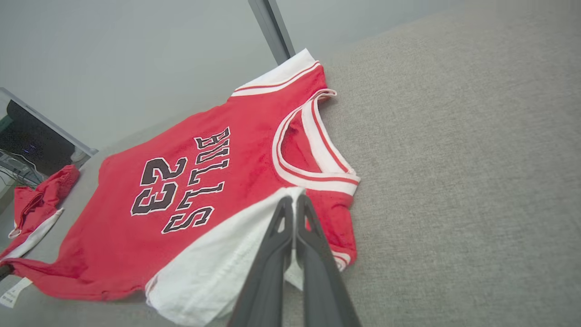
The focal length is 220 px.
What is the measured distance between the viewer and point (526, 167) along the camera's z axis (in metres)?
0.151

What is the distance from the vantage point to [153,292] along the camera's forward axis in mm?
143

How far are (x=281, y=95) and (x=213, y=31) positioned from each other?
0.498 meters

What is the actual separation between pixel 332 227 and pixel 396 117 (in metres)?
0.131

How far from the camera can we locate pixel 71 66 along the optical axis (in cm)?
71.3

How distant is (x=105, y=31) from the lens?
632mm

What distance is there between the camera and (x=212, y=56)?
68.6 cm

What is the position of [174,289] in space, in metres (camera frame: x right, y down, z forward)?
(-0.072, 0.068, 0.138)

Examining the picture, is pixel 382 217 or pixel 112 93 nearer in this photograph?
pixel 382 217

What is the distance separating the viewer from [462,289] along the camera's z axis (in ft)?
0.433

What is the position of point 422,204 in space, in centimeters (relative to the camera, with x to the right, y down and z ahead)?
(9.7, 1.7, 16.4)

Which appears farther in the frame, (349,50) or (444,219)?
(349,50)

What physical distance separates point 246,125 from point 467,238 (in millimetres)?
253

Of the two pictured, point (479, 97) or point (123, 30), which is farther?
point (123, 30)

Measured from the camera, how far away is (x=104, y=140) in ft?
3.211

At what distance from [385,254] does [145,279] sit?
0.222 m

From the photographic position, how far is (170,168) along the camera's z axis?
316mm
